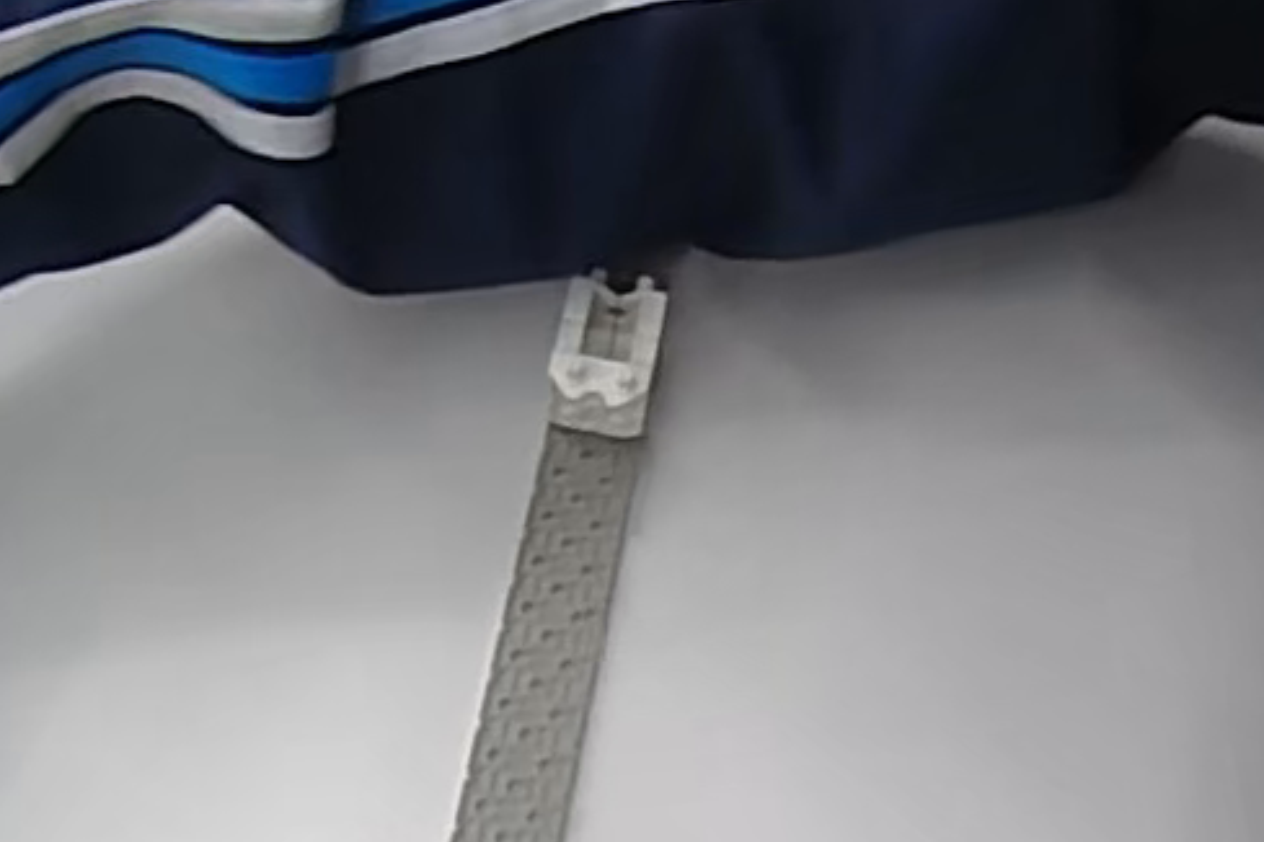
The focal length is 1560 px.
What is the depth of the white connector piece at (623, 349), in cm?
39.3
